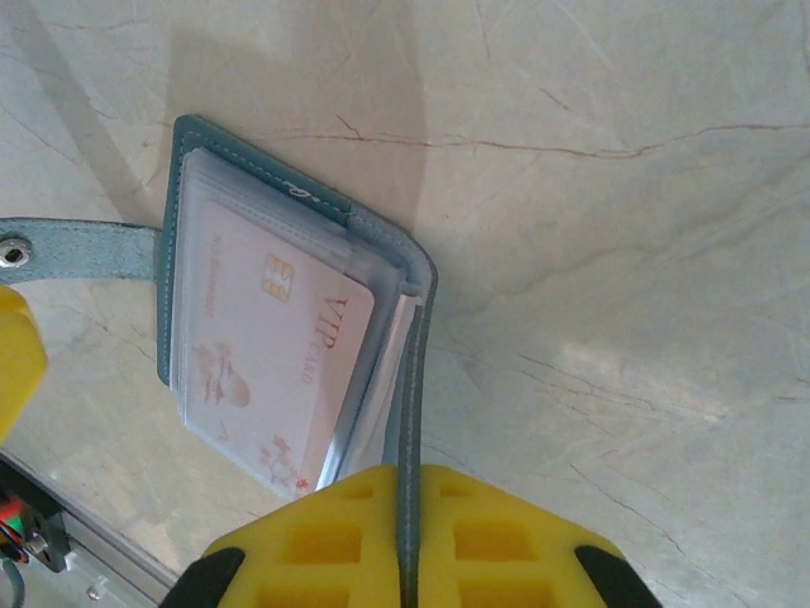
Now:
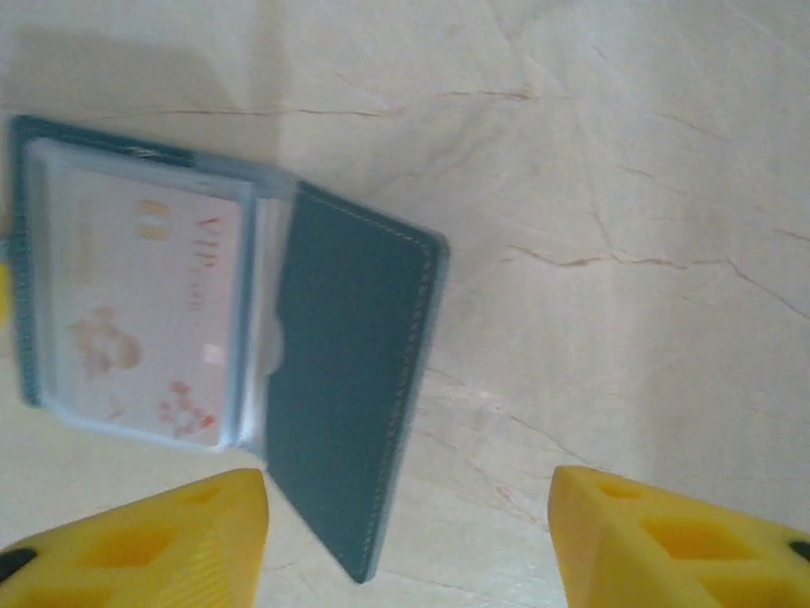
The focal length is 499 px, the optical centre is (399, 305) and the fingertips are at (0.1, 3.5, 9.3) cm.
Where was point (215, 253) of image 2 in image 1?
[335, 336]
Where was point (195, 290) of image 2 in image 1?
[310, 364]
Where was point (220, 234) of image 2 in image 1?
[344, 319]
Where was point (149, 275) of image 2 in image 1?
[268, 329]
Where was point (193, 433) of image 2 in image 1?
[287, 487]
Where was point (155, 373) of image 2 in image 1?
[260, 420]
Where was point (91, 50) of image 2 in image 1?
[241, 55]
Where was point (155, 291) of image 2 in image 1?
[270, 347]
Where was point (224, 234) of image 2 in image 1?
[348, 320]
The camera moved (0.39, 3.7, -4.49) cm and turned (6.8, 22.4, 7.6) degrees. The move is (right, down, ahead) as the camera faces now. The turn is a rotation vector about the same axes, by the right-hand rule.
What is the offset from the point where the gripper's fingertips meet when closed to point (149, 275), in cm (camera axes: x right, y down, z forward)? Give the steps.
Same point in image 1: (268, 329)
Lens distortion: small
Without the rotation = (268, 329) rotated by (-6.8, -22.4, -7.6) degrees = (27, 438)
Disparity in y = 438 − 275 = 163 px
Pixels from centre = 438 − 305 = 133 px
Depth = (focal length × move down − pixels from centre × move ahead) / disparity = (499 × 3.7 − 133 × (-4.49)) / 163 = (1846.3 − (-597.17)) / 163 = 2443.47 / 163 = 15.0 cm
Right of the camera = (x − centre x) × depth / focal length = (149 − 399) × 15.0 / 499 = -7.5 cm
Down from the camera = (y − centre y) × depth / focal length = (275 − 305) × 15.0 / 499 = -0.9 cm
From the fingertips = (right, down, depth) − fingertips = (-7.5, -0.9, 15.0) − (0.1, 3.5, 9.3) = (-7.6, -4.4, 5.7) cm
Between the fingers? no
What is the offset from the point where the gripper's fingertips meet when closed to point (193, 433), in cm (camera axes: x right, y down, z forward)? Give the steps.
Same point in image 1: (287, 487)
Lens distortion: small
Without the rotation = (287, 487) rotated by (-6.8, -22.4, -7.6) degrees = (73, 632)
Disparity in y = 632 − 433 = 199 px
Pixels from centre = 632 − 305 = 327 px
Depth = (focal length × move down − pixels from centre × move ahead) / disparity = (499 × 3.7 − 327 × (-4.49)) / 199 = (1846.3 − (-1468.23)) / 199 = 3314.53 / 199 = 16.7 cm
Right of the camera = (x − centre x) × depth / focal length = (193 − 399) × 16.7 / 499 = -6.9 cm
Down from the camera = (y − centre y) × depth / focal length = (433 − 305) × 16.7 / 499 = 4.3 cm
From the fingertips = (right, down, depth) − fingertips = (-6.9, 4.3, 16.7) − (0.1, 3.5, 9.3) = (-7.0, 0.8, 7.4) cm
Between the fingers? no
